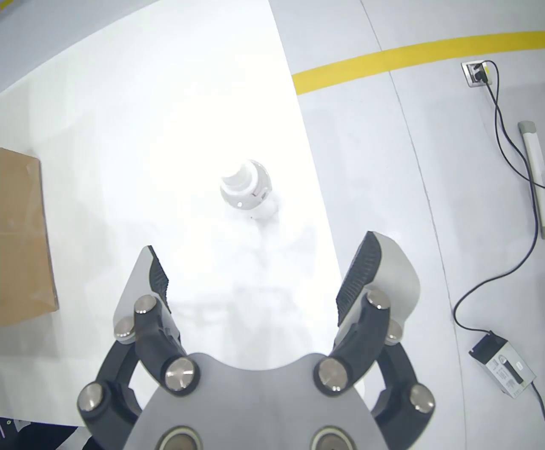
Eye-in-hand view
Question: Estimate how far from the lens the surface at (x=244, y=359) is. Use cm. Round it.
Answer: Along the camera's viewing axis, the surface at (x=244, y=359) is 26 cm out.

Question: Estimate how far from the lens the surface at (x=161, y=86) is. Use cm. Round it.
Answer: Along the camera's viewing axis, the surface at (x=161, y=86) is 27 cm out.

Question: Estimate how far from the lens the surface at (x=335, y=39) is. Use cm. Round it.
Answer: Along the camera's viewing axis, the surface at (x=335, y=39) is 82 cm out.

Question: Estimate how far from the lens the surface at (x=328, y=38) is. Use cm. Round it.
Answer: Along the camera's viewing axis, the surface at (x=328, y=38) is 83 cm out.

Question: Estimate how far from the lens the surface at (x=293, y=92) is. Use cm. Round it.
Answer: Along the camera's viewing axis, the surface at (x=293, y=92) is 24 cm out.

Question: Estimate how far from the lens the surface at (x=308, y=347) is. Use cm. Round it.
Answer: Along the camera's viewing axis, the surface at (x=308, y=347) is 25 cm out.

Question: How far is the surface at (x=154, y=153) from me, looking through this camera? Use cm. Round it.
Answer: The surface at (x=154, y=153) lies at roughly 27 cm from the camera.

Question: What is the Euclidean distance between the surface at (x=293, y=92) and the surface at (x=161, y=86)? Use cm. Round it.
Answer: A string stretched from the surface at (x=293, y=92) to the surface at (x=161, y=86) would measure 18 cm.

